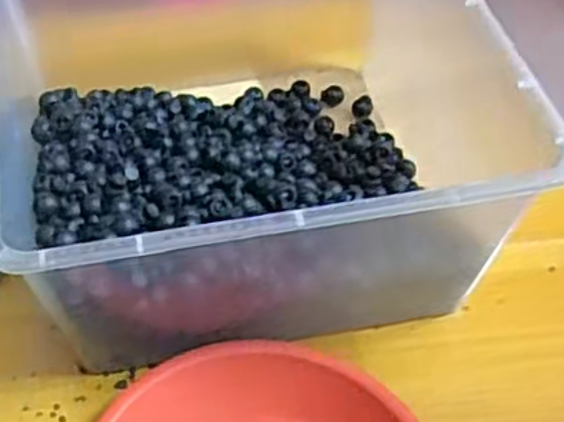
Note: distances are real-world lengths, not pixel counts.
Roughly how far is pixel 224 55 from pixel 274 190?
0.566 feet

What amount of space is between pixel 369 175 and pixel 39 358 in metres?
0.248

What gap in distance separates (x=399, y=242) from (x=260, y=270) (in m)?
0.082

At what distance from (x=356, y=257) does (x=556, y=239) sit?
7.05 inches

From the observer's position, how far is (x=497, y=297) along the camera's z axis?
1.843 ft

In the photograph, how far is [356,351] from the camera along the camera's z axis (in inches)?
21.51

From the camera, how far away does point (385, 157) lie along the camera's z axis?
1.976 feet

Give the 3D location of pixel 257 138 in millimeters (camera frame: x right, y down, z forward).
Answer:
(-17, -50, 589)

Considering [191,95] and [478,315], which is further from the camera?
[191,95]

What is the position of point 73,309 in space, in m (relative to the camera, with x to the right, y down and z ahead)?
(-0.112, 0.053, 0.440)

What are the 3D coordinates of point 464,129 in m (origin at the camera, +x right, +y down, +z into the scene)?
(0.112, -0.050, 0.537)

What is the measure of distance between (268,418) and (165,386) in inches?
2.47

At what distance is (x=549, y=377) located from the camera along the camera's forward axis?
52.3 cm

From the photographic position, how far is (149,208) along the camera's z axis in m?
0.480

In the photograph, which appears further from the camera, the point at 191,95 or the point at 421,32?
the point at 191,95

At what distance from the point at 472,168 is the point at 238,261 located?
0.173m

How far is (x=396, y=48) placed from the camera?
61.3cm

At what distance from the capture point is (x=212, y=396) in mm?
480

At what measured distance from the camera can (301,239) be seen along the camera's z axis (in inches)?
18.13

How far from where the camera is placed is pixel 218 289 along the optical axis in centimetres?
45.7
